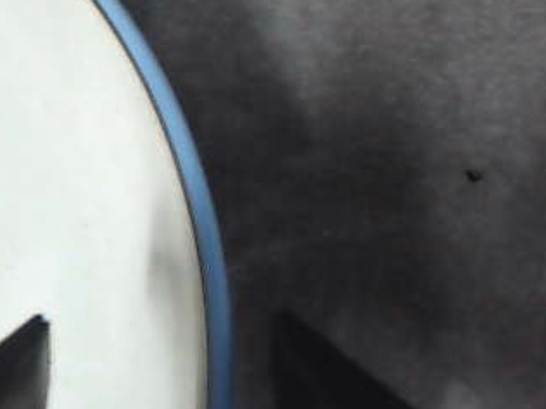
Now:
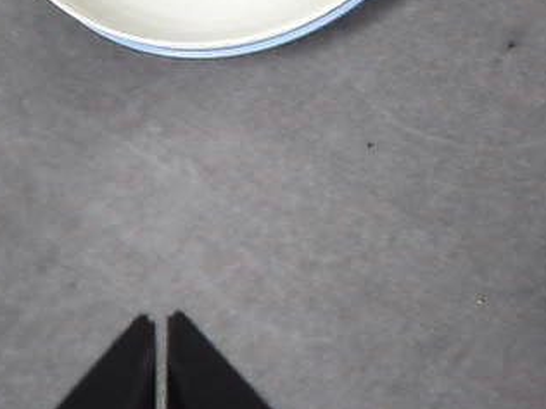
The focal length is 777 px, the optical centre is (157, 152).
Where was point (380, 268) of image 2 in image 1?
out of view
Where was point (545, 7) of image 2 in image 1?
out of view
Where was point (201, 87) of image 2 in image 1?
out of view
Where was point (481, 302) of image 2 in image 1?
out of view
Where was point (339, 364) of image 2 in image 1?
out of view
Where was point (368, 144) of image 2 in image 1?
out of view
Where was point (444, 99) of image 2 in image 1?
out of view
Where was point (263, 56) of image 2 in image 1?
out of view
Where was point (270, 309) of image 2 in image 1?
out of view
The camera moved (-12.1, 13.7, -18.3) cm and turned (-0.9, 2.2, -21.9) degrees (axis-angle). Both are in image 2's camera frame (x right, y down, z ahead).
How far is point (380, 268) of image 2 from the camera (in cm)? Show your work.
Same point in image 1: out of view, so can't triangulate
Depth by eye ≈ 29.8 cm
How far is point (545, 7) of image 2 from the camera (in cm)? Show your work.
Same point in image 1: out of view, so can't triangulate
Depth by eye ≈ 30.2 cm
